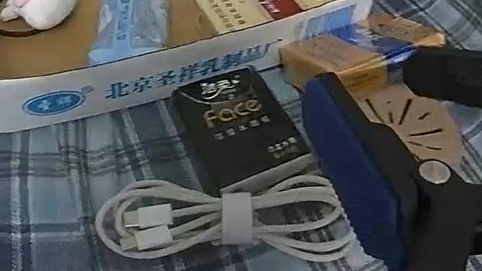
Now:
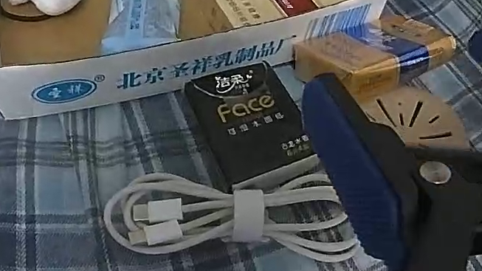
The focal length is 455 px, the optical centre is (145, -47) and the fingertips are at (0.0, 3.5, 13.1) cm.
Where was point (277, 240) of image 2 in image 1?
[268, 242]
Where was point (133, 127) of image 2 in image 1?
[123, 136]
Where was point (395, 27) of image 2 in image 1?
[382, 26]
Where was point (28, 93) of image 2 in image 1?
[19, 106]
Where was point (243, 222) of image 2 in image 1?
[232, 225]
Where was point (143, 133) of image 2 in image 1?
[133, 141]
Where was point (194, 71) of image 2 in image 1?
[181, 78]
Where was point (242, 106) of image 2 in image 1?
[229, 111]
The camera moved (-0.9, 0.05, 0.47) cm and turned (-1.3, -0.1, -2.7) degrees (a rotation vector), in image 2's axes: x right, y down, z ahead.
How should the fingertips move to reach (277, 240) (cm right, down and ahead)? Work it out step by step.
Same point in image 1: (268, 242)
Lens distortion: too large to triangulate
Depth by eye: about 15.7 cm
Right of the camera: about 5.6 cm
Down from the camera: about 12.1 cm
Offset = (right, down, depth) - fingertips = (5.6, 12.1, 15.7) - (0.0, 3.5, 13.1) = (5.6, 8.6, 2.6) cm
Would the fingertips close on that exact spot? no
